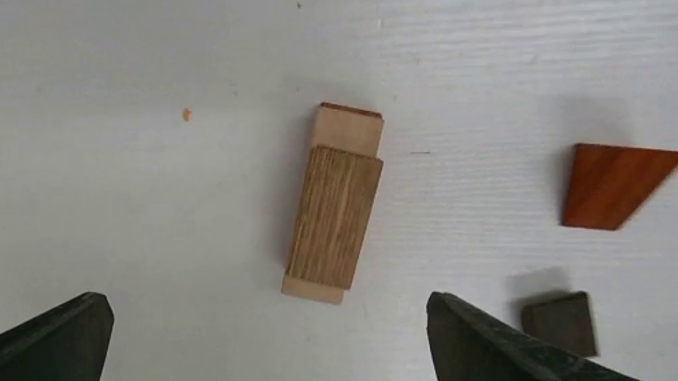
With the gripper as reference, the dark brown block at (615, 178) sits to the right.
